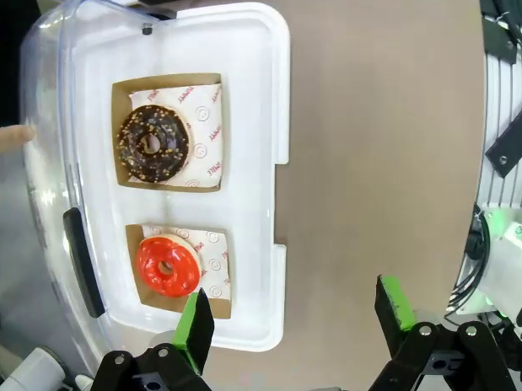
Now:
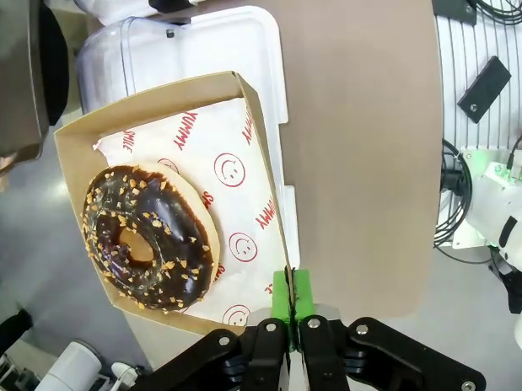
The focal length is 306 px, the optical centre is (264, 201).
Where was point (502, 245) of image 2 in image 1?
[519, 324]
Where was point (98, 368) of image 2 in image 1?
[61, 378]
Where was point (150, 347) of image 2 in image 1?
hidden
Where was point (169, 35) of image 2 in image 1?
[145, 31]
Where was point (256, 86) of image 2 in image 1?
[252, 109]
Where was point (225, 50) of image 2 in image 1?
[217, 57]
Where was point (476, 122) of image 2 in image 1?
[503, 176]
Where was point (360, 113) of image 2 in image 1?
[382, 159]
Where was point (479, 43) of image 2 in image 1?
[515, 85]
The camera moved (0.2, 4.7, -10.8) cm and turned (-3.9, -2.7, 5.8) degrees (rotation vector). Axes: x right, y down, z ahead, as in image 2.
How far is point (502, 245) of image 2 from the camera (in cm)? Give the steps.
Same point in image 1: (519, 324)
Lens distortion: too large to triangulate
Depth ≈ 42.0 cm
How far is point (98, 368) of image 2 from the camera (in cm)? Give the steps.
Same point in image 1: (61, 378)
Lens distortion: too large to triangulate
Depth ≈ 233.7 cm
